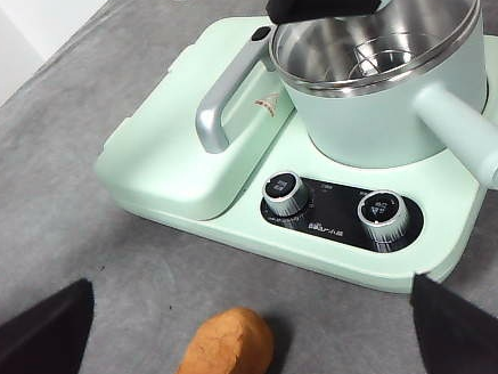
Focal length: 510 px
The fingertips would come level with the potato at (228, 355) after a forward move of 0.190 meters.
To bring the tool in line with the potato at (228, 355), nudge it left.
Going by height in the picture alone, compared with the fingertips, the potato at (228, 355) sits lower.
